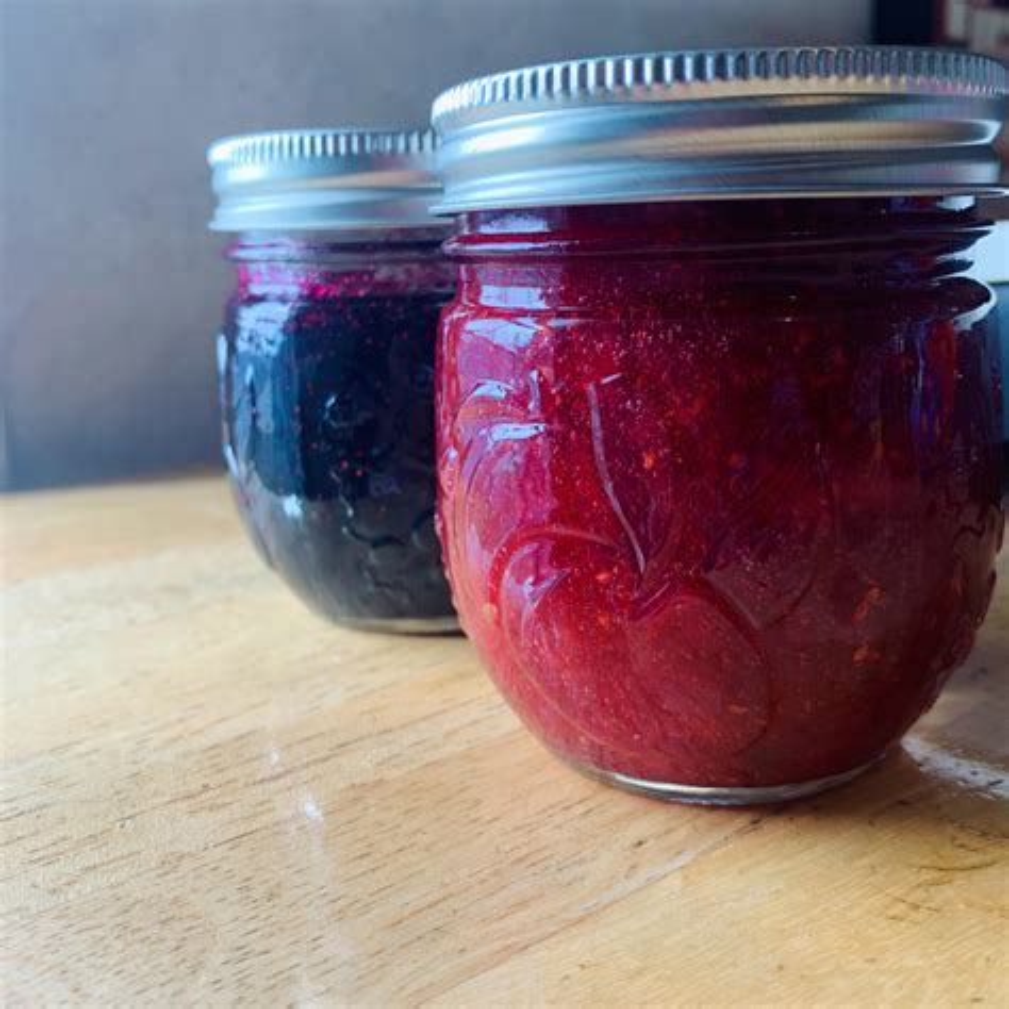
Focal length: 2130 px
the glass mason jar at 335,367 max extent: 0.09m.
range to the silver metal lid at 324,179: 0.39m.
